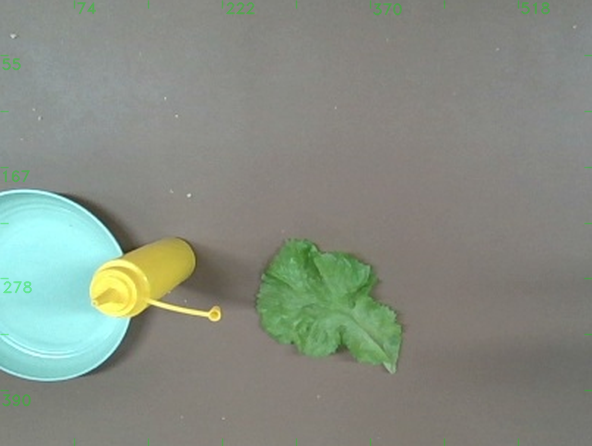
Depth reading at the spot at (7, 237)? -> 0.598 m.
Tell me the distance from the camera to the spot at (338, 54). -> 0.550 m.
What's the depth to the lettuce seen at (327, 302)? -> 0.567 m.
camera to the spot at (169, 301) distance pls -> 0.596 m.
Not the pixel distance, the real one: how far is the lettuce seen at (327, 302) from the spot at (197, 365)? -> 0.158 m.
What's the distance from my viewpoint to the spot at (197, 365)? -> 0.603 m.
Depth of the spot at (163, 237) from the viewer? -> 0.587 m.
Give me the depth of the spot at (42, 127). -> 0.587 m.
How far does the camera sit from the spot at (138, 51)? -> 0.568 m.
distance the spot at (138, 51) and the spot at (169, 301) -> 0.247 m.
